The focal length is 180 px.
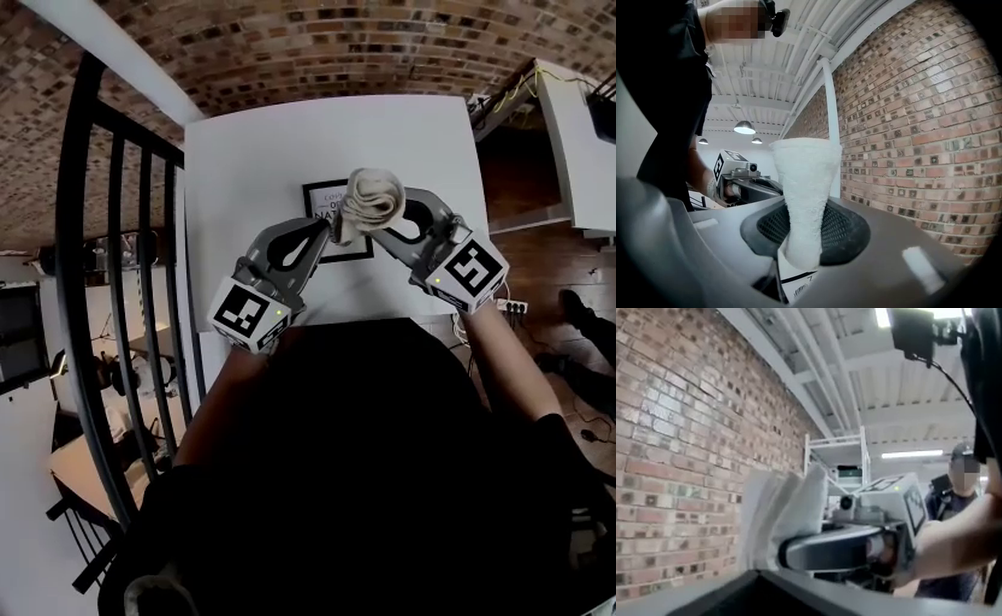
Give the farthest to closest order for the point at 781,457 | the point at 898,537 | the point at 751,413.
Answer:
the point at 781,457 > the point at 751,413 > the point at 898,537

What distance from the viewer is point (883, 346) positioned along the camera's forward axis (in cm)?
168.0

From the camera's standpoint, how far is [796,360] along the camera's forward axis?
2079 millimetres

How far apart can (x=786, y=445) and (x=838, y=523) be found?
4.834ft

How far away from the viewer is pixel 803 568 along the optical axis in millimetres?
122

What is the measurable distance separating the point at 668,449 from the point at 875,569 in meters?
0.766

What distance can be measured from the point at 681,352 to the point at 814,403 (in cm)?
215.3

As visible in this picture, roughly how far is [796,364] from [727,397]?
54.24 inches

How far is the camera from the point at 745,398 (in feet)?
3.756

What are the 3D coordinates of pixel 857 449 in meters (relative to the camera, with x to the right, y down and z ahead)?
(0.481, -0.129, 1.914)

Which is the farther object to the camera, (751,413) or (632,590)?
(751,413)

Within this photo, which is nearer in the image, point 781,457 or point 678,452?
point 678,452

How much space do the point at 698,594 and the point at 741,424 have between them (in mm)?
1120

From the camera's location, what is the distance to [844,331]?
1.767m

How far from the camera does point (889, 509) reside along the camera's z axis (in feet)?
0.652

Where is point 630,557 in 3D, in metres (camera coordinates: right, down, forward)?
(-0.581, 0.326, 0.366)

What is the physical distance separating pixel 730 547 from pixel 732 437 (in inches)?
25.12

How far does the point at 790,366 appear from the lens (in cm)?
202.7

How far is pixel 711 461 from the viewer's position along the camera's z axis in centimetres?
80.5

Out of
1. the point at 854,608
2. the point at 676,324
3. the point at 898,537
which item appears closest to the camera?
the point at 854,608

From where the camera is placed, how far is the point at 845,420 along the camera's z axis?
303.5 centimetres

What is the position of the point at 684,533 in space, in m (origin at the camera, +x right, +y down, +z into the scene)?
(-0.508, 0.308, 0.606)

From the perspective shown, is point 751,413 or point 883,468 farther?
point 883,468
